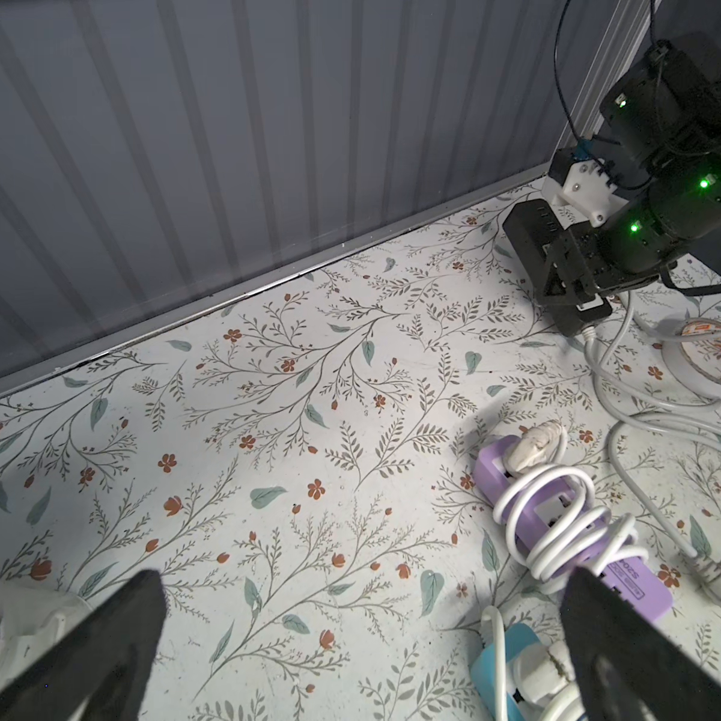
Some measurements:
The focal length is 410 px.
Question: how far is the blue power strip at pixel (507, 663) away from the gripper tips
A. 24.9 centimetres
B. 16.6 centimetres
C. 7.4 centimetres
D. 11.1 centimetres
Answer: A. 24.9 centimetres

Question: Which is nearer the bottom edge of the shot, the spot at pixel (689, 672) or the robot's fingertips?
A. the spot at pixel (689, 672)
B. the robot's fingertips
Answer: A. the spot at pixel (689, 672)

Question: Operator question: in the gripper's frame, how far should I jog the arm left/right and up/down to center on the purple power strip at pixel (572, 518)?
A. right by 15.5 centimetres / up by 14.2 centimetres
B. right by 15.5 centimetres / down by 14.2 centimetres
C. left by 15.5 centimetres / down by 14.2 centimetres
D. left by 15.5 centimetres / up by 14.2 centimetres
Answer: B. right by 15.5 centimetres / down by 14.2 centimetres

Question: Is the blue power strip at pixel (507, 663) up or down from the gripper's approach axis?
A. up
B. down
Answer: B. down

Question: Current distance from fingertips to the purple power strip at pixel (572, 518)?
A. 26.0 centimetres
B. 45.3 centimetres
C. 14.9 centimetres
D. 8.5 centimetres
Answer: A. 26.0 centimetres

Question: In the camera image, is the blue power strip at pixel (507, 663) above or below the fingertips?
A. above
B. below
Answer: B. below

